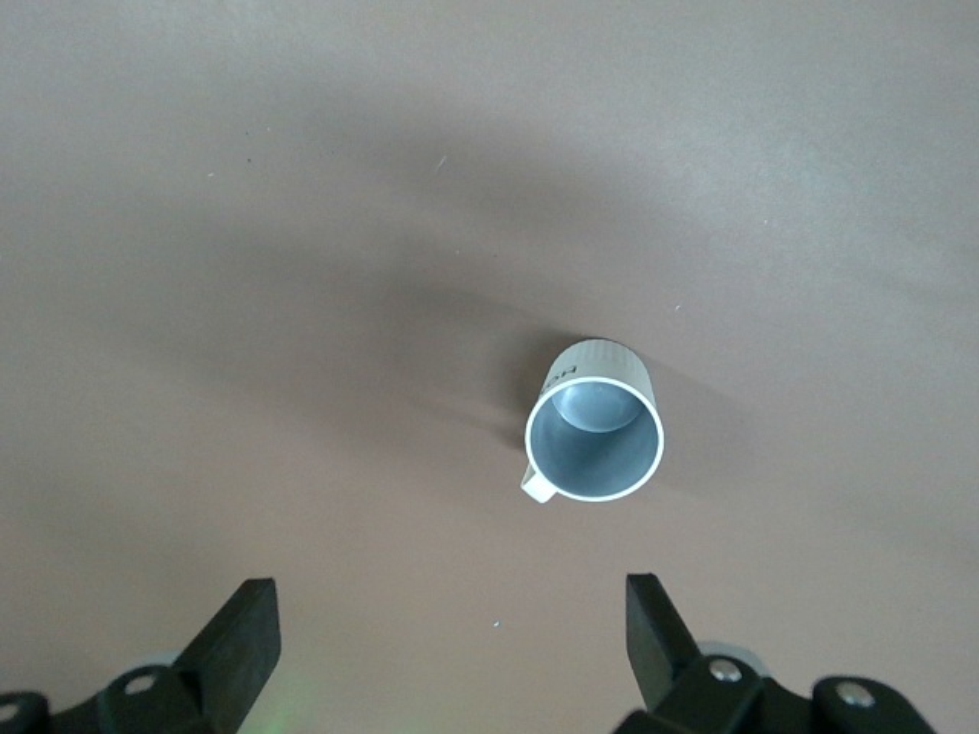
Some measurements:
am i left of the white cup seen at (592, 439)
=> yes
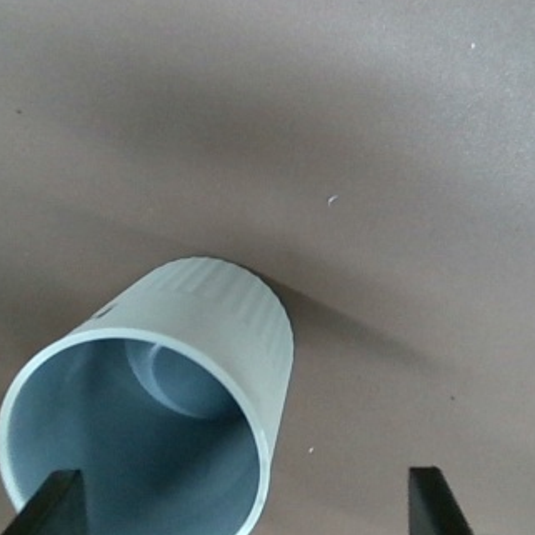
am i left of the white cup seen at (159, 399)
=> no
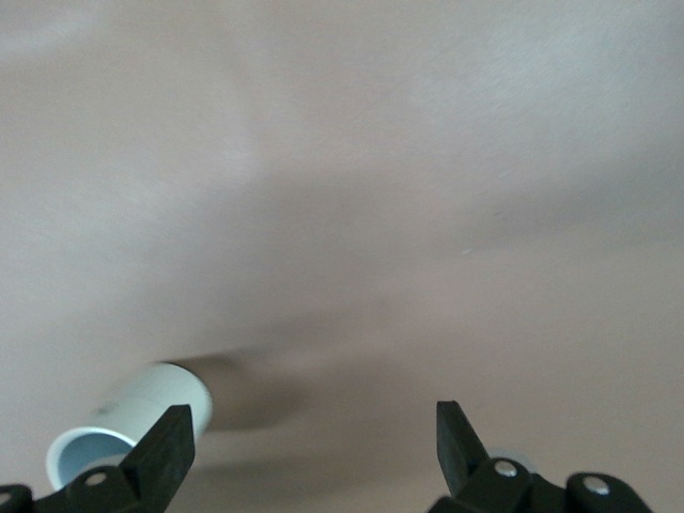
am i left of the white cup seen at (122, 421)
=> no
